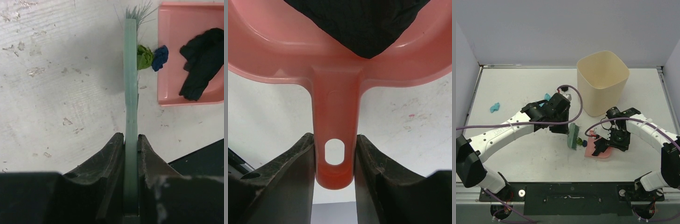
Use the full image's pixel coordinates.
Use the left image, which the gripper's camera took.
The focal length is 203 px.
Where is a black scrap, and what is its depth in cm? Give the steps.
Pixel: (200, 65)
Opposite edges: (184, 81), (221, 29)
Size in the image = √((221 - 184)² + (81 - 29)²) = 64 px
Real size ≈ 9.1 cm
Distance = focal length × real size / size in the image = 203 × 9.1 / 64 = 28.9 cm
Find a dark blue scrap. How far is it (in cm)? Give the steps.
Pixel: (160, 57)
Opposite edges: (157, 71), (163, 45)
Size in the image = √((163 - 157)² + (71 - 45)²) = 27 px
Real size ≈ 3.6 cm
Distance = focal length × real size / size in the image = 203 × 3.6 / 27 = 27.1 cm
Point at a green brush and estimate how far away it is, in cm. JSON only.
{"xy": [130, 84], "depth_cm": 12.3}
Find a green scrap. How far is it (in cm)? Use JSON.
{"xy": [143, 56], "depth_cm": 27.4}
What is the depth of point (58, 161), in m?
0.309
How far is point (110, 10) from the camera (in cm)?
25.4
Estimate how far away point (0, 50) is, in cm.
23.4
